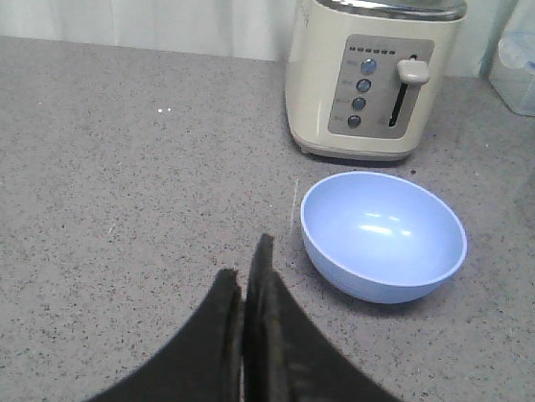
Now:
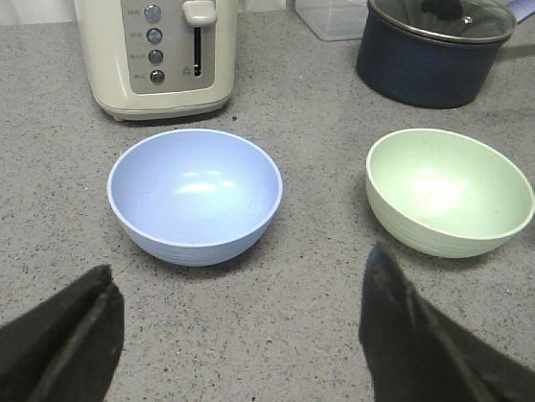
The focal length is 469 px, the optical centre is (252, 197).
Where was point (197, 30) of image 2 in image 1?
[404, 86]
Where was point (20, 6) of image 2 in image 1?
[238, 42]
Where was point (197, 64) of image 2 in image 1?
[394, 116]
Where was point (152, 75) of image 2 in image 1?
[350, 119]
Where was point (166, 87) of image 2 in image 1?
[359, 132]
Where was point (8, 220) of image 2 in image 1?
[205, 217]
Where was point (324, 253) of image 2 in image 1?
[494, 325]
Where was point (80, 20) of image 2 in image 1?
[293, 62]
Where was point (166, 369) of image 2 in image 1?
hidden
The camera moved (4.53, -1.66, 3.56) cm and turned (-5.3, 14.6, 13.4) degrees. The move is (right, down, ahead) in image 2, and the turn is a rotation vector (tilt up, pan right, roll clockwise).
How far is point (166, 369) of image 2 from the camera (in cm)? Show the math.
Same point in image 1: hidden, so can't triangulate
Estimated depth ≈ 30.8 cm
